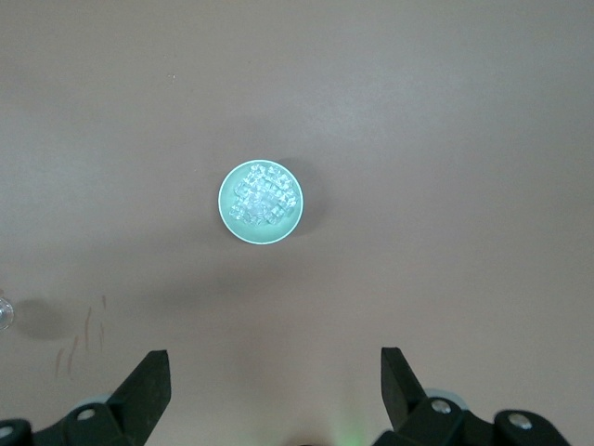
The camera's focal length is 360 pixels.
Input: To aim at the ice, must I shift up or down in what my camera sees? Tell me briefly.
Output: Head up to aim at the ice.
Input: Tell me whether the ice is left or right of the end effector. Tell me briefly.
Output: My answer: left.
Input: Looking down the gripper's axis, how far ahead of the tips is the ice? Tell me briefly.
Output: It's 43.7cm.
